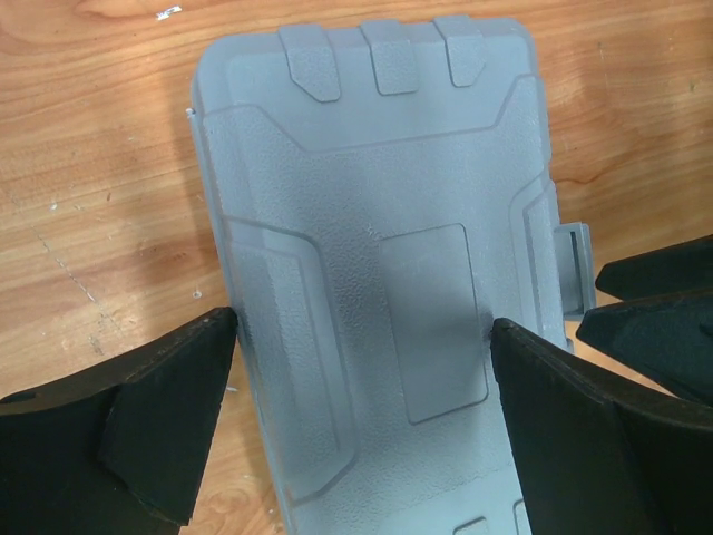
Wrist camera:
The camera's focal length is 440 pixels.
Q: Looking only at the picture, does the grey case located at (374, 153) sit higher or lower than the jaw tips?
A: higher
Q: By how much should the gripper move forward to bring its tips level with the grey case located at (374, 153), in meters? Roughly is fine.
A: around 0.03 meters
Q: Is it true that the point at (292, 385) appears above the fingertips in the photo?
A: no
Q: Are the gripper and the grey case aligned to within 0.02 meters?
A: no
